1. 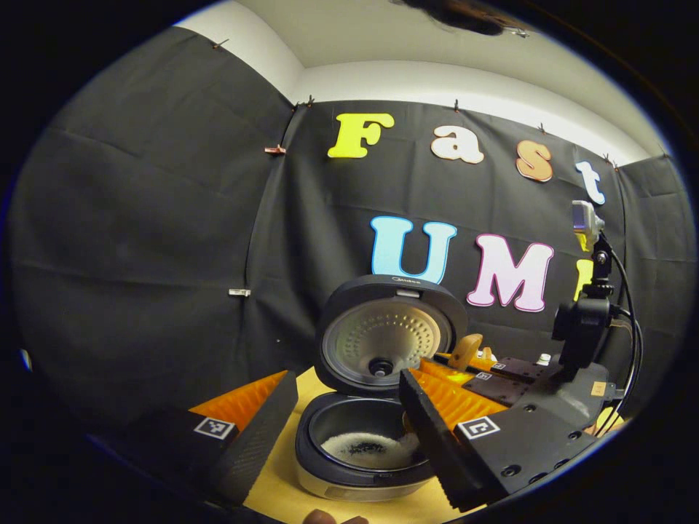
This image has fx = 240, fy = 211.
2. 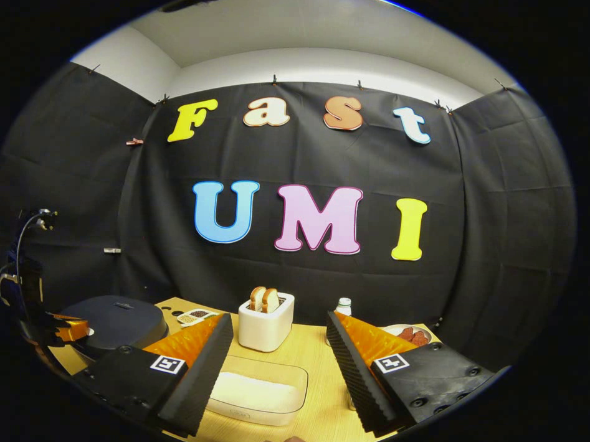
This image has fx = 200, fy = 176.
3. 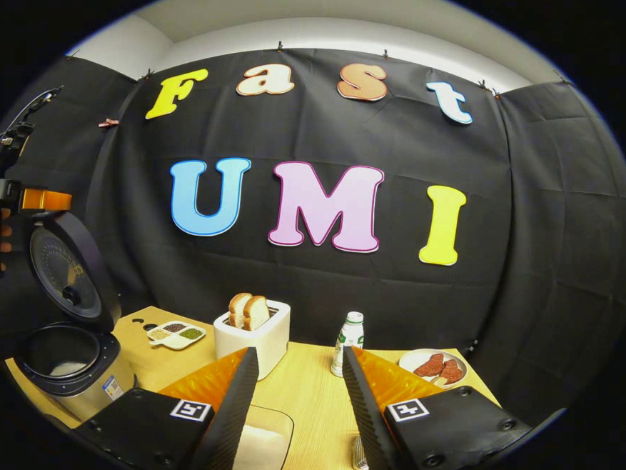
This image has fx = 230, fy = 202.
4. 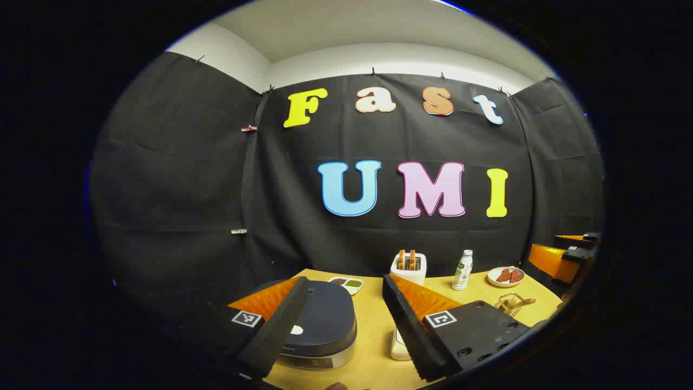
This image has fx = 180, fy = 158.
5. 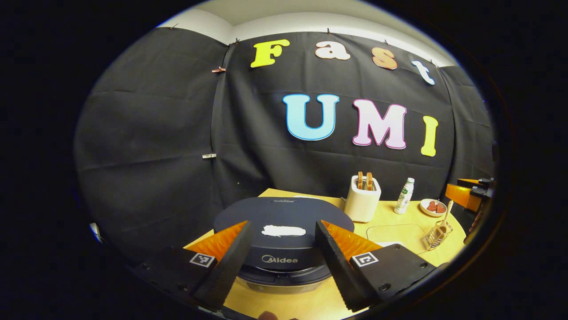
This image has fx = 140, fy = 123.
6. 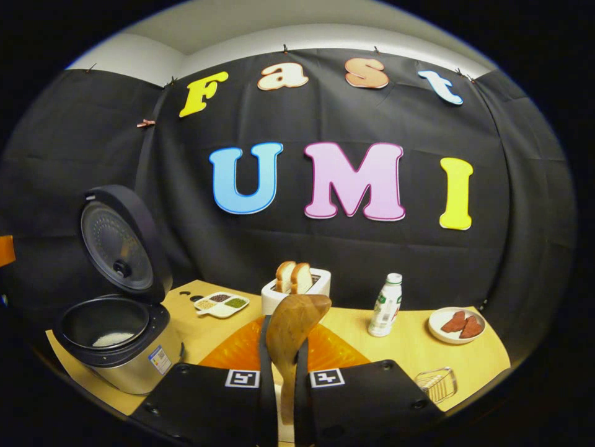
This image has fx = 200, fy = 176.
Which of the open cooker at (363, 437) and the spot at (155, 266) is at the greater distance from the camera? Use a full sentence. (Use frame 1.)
Of the open cooker at (363, 437) and the spot at (155, 266), the camera is farther from the spot at (155, 266).

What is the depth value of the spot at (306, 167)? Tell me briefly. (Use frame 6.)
The spot at (306, 167) is at a depth of 68.3cm.

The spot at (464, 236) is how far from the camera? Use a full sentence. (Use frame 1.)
The camera sees the spot at (464, 236) at a depth of 82.0cm.

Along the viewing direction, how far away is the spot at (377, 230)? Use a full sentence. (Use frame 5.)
Relative to the camera, the spot at (377, 230) sits at a depth of 41.9cm.

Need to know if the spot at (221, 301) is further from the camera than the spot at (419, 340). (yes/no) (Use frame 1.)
Yes

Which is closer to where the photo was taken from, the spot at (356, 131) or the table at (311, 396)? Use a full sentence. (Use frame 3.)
Between the table at (311, 396) and the spot at (356, 131), the nearer to the camera turns out to be the table at (311, 396).

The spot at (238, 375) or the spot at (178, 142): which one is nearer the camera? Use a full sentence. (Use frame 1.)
Between the spot at (238, 375) and the spot at (178, 142), the one closer to the camera is the spot at (178, 142).

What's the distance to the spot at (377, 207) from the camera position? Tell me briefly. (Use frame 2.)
The depth of the spot at (377, 207) is 79.0cm.

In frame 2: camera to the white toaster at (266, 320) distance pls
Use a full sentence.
Relative to the camera, the white toaster at (266, 320) sits at a depth of 46.9cm.

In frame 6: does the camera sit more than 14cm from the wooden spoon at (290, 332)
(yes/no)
No

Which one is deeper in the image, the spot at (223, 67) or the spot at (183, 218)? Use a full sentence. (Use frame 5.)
Between the spot at (223, 67) and the spot at (183, 218), the one that lies farther from the camera is the spot at (223, 67).

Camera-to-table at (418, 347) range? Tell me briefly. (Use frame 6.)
The table at (418, 347) sits 34.4cm from the camera.

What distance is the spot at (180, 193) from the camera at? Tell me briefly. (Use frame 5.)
The spot at (180, 193) lies at roughly 65.7cm from the camera.

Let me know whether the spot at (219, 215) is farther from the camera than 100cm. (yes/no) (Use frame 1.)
No

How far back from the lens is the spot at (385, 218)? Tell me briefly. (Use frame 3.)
The spot at (385, 218) lies at roughly 69.6cm from the camera.

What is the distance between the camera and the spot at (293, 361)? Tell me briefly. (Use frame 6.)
From the lens, the spot at (293, 361) is about 8.6cm away.

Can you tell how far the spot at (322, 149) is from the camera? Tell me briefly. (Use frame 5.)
The depth of the spot at (322, 149) is 77.5cm.

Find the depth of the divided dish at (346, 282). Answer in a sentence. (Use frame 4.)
The distance between the camera and the divided dish at (346, 282) comes out to 71.3cm.

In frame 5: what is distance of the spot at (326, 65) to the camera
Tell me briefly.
The spot at (326, 65) is at a depth of 67.8cm.

